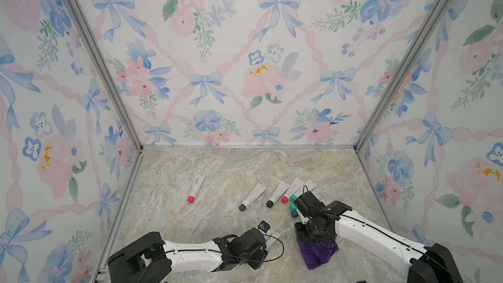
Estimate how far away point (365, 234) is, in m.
0.522
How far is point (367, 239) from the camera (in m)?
0.520
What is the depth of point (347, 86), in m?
1.002
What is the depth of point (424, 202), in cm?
83.6
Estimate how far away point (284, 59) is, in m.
0.917
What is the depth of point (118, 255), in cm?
47.0
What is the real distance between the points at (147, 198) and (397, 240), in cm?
91.6
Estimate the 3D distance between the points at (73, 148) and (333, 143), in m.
1.190
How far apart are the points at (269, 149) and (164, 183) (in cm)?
56.4
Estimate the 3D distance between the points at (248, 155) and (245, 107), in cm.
24.6
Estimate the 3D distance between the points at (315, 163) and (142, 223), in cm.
86.0
